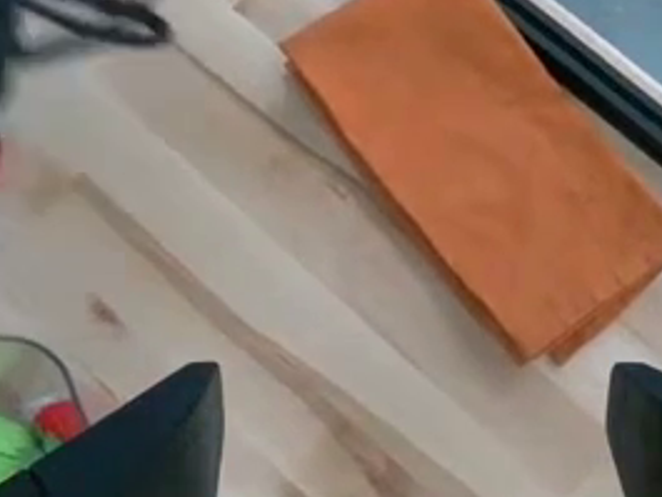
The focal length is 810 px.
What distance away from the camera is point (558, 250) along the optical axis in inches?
17.40

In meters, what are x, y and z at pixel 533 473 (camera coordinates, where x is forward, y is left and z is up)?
(0.425, -0.107, -0.119)

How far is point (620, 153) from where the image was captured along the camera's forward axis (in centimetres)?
46.9

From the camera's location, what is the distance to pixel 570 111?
465 millimetres

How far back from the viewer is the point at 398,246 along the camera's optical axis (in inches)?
18.02

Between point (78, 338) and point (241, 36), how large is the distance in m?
0.20

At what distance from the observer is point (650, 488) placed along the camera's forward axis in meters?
0.09

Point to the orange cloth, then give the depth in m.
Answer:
(478, 151), 0.461 m

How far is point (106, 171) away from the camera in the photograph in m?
0.47

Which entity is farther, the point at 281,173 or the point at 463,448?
the point at 281,173

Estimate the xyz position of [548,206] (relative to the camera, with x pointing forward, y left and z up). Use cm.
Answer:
(45.2, -12.2, 2.4)

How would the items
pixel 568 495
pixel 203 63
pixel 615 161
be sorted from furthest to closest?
pixel 203 63 > pixel 615 161 > pixel 568 495

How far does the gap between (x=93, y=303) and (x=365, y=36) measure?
21.3 centimetres

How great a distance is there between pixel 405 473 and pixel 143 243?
191mm

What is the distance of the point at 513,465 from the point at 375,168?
6.96 inches

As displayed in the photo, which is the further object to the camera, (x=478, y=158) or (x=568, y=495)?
(x=478, y=158)

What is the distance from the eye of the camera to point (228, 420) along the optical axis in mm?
433

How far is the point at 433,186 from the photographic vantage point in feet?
1.49
